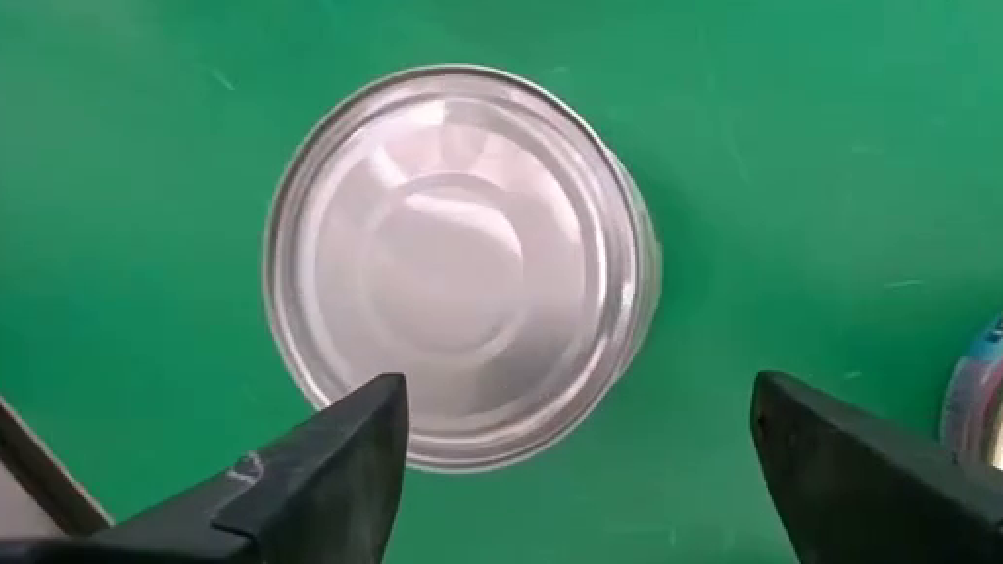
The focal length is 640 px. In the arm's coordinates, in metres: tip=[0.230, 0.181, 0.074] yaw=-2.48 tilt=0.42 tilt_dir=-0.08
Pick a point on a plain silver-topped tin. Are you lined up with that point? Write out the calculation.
Plain silver-topped tin: at (457, 261)
Where the gripper would land: (614, 385)
Offset right in the image ~ -0.031 m
Offset up in the image ~ 0.023 m
Image right, in the arm's axes = (cos(yaw), sin(yaw)) = (cos(-2.48), sin(-2.48)) = (-0.789, -0.614)
Image up, in the arm's axes = (-sin(yaw), cos(yaw)) = (0.614, -0.789)
Move = offset right * image right + offset up * image up = -0.031 * (-0.789, -0.614) + 0.023 * (0.614, -0.789) = (0.039, 0.001) m
Target = tip + move = (0.230, 0.181) + (0.039, 0.001) = (0.269, 0.182) m
Length of the move = sqrt(0.039**2 + 0.001**2) = 0.039 m
Lined up (within 0.02 m)? 0.039 >= 0.02, so no
